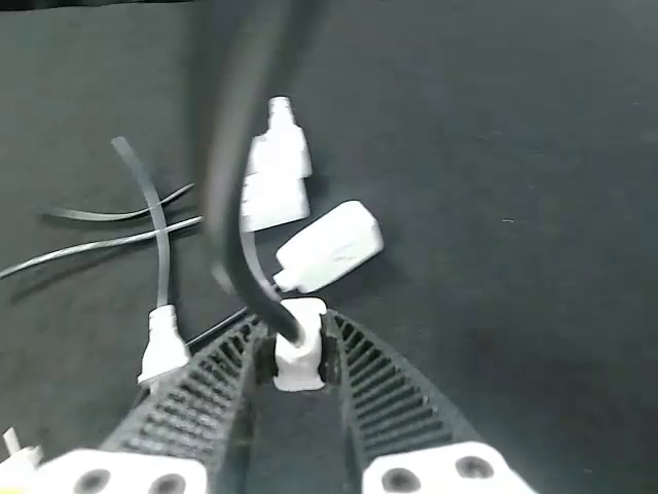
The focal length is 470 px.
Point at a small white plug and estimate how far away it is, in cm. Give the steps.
Pixel: (297, 358)
Edges: (298, 391), (301, 299)
Span in the image = √((301 - 298)² + (391 - 299)²) = 92 px
Actual span ≈ 2.5 cm
Depth = focal length · actual span / span in the image = 470 · 2.5 / 92 = 12.8 cm
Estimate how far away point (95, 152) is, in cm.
31.6
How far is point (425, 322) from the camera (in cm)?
22.6
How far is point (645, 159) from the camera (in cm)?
24.9
